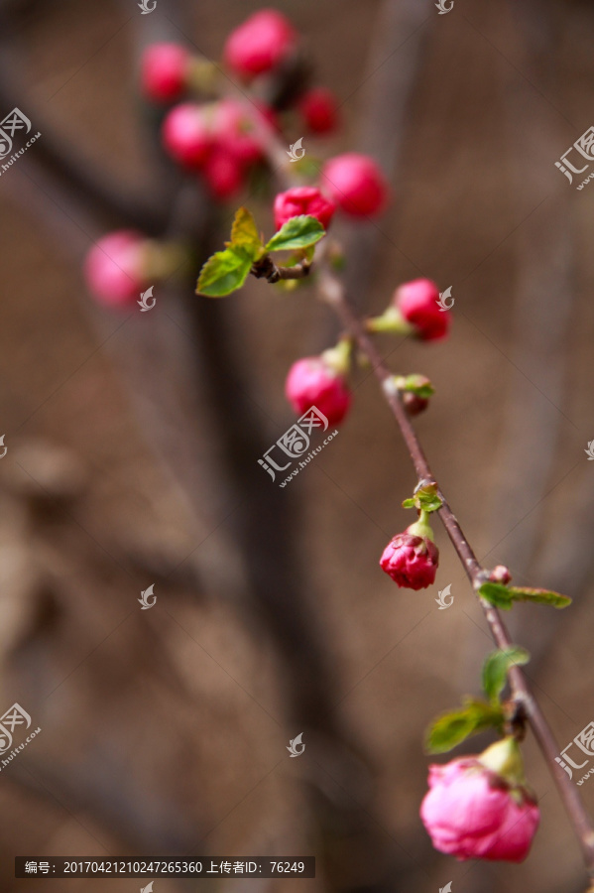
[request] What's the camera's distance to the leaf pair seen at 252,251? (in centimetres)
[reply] About 16cm
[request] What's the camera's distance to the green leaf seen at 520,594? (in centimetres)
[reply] About 14cm
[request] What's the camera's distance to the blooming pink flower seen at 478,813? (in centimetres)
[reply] About 14cm
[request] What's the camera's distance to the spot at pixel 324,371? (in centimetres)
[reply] About 19cm
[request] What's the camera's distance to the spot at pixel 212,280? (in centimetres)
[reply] About 16cm
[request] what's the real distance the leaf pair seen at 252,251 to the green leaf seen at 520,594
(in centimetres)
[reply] About 7cm
